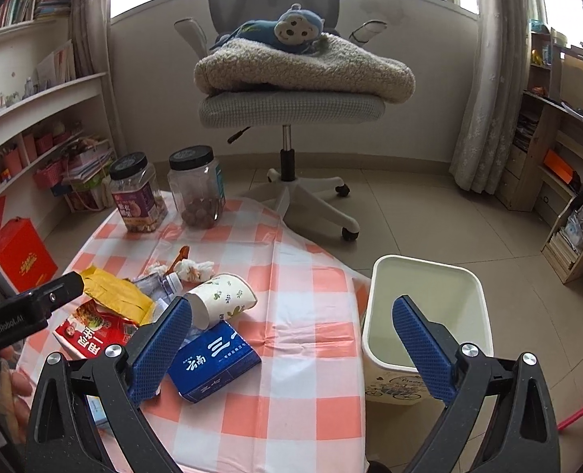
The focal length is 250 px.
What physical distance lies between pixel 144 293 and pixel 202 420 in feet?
0.676

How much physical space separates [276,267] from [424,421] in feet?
1.728

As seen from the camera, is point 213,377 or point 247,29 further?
point 247,29

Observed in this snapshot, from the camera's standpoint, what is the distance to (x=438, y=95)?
1046 mm

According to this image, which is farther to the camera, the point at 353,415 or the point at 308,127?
the point at 308,127

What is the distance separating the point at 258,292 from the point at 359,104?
0.479 meters

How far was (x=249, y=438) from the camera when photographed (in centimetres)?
21.1

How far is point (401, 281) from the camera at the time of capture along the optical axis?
45.9cm

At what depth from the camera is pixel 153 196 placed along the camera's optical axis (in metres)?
0.479

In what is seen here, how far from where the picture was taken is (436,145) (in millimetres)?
1244

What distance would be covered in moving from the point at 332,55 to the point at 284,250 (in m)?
0.473

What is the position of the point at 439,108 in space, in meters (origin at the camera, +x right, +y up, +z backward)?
(0.850, 0.731, -1.096)

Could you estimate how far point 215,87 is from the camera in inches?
18.80

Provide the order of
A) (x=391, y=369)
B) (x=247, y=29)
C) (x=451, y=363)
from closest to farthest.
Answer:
1. (x=451, y=363)
2. (x=391, y=369)
3. (x=247, y=29)

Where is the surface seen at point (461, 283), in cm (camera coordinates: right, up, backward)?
(33.4, -9.4, -39.7)

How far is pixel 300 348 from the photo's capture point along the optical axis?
0.311m

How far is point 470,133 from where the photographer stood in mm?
936
